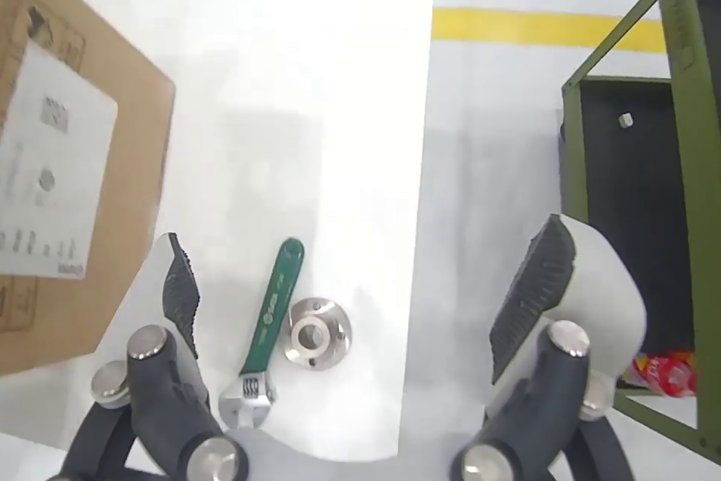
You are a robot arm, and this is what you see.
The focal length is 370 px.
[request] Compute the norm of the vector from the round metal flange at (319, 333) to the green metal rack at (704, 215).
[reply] ~494 millimeters.
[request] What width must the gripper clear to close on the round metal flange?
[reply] ~56 millimeters.
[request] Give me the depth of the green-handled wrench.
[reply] ~286 millimeters.
